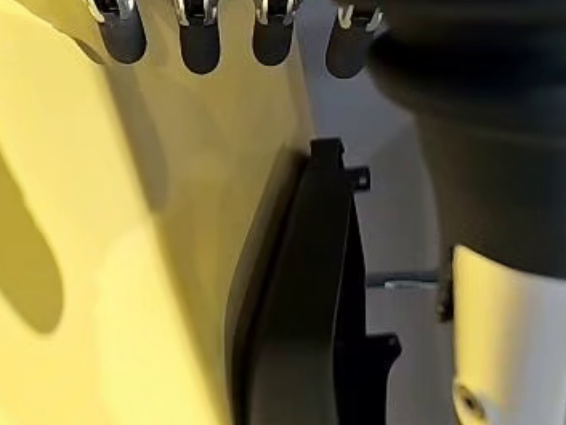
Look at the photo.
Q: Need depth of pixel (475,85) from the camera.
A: 6 cm
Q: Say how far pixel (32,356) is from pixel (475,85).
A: 11 cm
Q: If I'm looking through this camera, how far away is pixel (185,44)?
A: 16 cm
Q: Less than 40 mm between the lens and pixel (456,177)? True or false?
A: False
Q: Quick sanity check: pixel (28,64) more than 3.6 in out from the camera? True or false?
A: True
